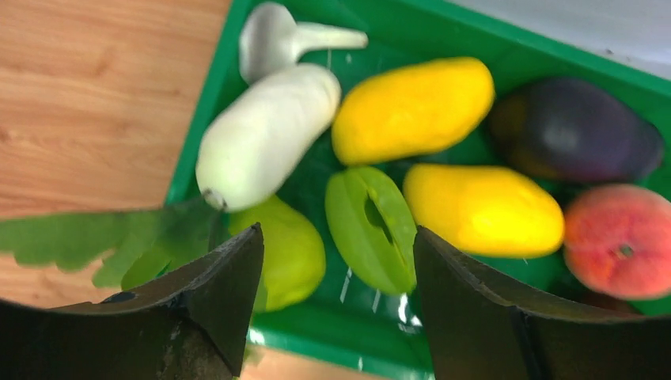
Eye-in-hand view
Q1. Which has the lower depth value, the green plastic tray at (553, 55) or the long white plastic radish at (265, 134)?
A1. The long white plastic radish.

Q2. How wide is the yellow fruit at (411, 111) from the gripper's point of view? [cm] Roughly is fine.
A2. Around 6 centimetres.

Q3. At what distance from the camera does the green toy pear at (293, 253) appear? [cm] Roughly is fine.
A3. Around 21 centimetres.

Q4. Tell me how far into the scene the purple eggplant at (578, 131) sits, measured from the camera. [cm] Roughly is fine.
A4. Around 22 centimetres.

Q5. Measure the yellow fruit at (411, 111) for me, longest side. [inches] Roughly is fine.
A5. Around 5 inches.

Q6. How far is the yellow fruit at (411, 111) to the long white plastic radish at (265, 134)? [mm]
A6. Around 97 millimetres.

